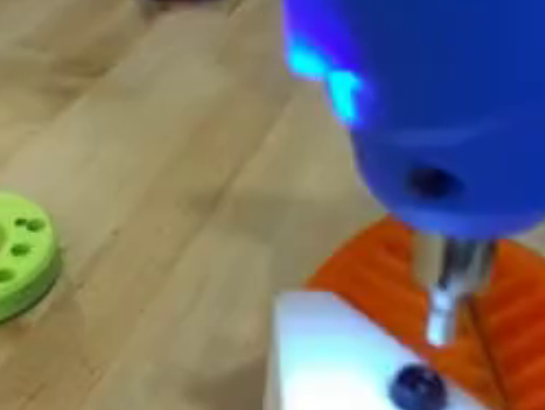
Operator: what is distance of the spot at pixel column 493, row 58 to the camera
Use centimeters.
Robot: Close to 8.6 cm.
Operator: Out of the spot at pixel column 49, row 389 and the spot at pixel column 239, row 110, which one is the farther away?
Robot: Probably the spot at pixel column 239, row 110.
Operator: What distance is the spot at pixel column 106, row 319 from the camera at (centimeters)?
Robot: The camera is 38.8 cm from the spot at pixel column 106, row 319.
